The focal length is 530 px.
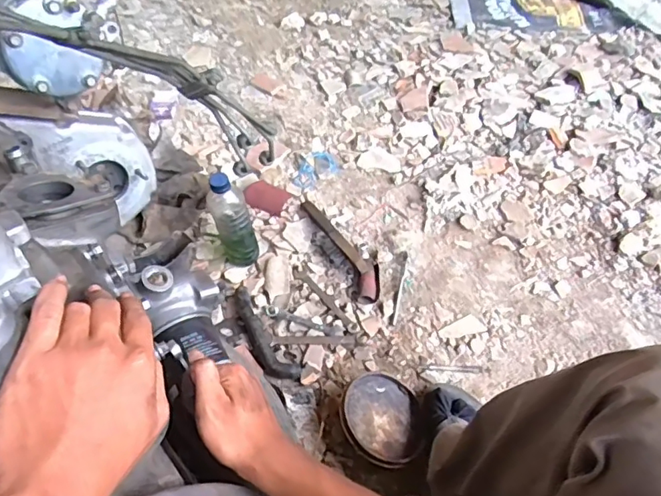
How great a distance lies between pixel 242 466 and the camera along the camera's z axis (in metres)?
0.421

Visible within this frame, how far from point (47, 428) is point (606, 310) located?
2.842 feet

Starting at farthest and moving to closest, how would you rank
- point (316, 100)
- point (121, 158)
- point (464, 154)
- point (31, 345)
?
1. point (316, 100)
2. point (464, 154)
3. point (121, 158)
4. point (31, 345)

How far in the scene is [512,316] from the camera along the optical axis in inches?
35.56

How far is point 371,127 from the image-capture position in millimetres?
1213

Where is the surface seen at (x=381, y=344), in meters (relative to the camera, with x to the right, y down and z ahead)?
(0.086, 0.161, 0.880)

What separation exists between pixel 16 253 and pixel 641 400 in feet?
1.222

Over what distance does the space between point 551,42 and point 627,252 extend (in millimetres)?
654

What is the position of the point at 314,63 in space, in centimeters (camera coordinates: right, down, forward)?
(-4.2, -48.0, 137.0)

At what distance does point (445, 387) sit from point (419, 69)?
844 mm

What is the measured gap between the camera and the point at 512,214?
3.402ft

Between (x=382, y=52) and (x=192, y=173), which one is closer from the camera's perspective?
(x=192, y=173)

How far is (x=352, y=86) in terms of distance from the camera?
4.264 feet

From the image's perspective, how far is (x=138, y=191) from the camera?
2.526 ft

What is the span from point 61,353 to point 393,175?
91.7 cm

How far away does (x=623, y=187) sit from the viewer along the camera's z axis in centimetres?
103.9

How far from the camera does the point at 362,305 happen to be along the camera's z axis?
36.45 inches

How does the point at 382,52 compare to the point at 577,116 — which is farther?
the point at 382,52

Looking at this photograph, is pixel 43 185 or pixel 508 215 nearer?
pixel 43 185

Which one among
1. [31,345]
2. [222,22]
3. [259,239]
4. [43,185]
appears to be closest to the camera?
[31,345]

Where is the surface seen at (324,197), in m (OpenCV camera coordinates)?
(-0.013, -0.106, 1.114)

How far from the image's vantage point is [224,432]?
16.64 inches

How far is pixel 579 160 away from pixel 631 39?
0.446m
